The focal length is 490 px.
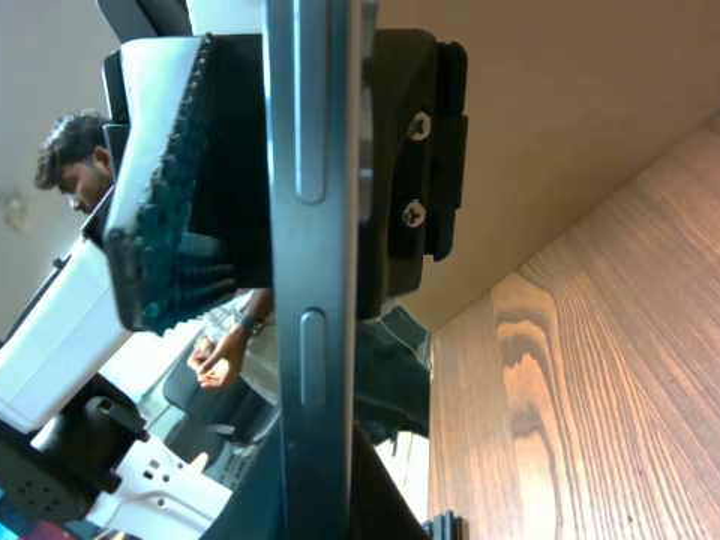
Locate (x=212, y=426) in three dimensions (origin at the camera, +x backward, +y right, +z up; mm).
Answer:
(-2916, -907, -960)

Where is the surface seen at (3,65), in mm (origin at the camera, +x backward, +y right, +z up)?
(-2205, -1728, 996)

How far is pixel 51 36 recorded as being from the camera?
86.02 inches

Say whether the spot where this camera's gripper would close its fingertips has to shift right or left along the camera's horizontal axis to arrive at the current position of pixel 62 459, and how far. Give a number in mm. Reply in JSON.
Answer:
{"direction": "left", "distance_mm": 204}

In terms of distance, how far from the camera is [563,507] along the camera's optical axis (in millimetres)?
469

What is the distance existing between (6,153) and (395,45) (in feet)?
9.717

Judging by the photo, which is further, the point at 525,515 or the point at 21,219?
the point at 21,219

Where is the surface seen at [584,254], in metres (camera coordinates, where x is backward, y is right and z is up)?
(-0.700, 0.309, 0.022)

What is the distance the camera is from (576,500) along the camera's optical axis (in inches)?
18.22

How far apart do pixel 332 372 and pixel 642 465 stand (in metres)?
0.476

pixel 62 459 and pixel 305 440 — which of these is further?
pixel 62 459

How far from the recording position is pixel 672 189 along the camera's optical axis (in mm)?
640

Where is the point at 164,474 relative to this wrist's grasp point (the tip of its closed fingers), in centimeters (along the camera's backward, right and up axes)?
(-27.8, -14.7, -12.7)

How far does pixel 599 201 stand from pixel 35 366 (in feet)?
2.401

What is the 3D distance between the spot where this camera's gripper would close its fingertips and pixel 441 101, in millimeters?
101

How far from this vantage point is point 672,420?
442 millimetres

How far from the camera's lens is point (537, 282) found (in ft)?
2.451

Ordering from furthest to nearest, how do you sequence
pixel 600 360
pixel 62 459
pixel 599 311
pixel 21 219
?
pixel 21 219
pixel 599 311
pixel 600 360
pixel 62 459

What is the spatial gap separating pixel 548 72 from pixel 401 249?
1.996 ft

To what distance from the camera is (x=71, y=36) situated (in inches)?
86.28

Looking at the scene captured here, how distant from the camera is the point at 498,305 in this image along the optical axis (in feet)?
2.594

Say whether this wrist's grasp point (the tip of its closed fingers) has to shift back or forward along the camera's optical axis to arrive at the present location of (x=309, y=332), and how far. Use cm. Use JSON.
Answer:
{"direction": "back", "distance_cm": 3.6}

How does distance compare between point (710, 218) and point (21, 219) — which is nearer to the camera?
point (710, 218)

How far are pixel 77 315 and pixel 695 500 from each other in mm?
459

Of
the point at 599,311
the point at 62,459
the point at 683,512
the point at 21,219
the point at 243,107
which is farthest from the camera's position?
the point at 21,219

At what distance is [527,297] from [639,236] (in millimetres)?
172

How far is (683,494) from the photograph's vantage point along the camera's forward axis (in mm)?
396
